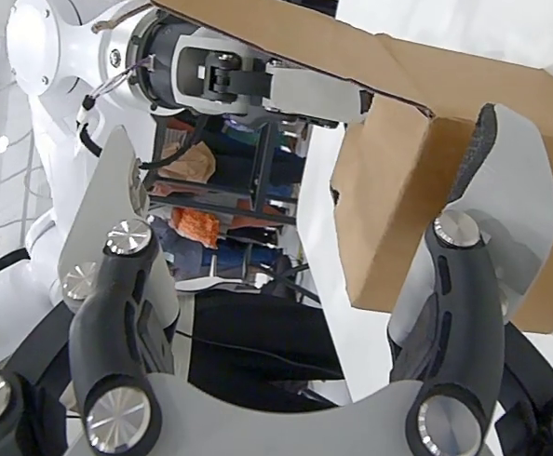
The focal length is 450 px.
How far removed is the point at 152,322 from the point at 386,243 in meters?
0.09

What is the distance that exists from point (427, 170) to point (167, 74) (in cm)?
18.0

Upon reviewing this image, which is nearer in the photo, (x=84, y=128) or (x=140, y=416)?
(x=140, y=416)

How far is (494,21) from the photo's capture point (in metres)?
0.23

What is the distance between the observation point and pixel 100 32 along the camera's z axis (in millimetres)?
263

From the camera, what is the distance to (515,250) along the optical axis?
8.4 centimetres

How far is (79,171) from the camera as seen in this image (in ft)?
1.05

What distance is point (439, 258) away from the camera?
8.0 cm

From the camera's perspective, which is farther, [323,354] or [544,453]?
[323,354]

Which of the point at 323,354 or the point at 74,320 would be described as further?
the point at 323,354

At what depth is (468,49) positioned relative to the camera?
25.4 centimetres

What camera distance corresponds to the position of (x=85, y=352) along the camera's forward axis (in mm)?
74

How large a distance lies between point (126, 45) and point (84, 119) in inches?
2.48

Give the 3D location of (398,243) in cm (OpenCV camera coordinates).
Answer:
(3.9, 0.5, 15.0)

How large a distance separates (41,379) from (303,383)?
1.06 m

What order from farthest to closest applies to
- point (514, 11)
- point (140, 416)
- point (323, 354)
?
point (323, 354) → point (514, 11) → point (140, 416)

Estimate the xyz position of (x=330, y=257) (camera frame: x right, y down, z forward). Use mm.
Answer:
(61, 35, 563)

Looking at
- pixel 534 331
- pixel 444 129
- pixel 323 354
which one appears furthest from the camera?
pixel 323 354

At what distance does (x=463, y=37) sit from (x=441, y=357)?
10.03 inches

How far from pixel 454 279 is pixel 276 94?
0.602 ft

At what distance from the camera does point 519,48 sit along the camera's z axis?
0.20 meters

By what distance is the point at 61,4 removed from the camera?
0.28 meters

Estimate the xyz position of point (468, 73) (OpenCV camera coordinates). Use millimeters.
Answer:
(69, -55, 152)
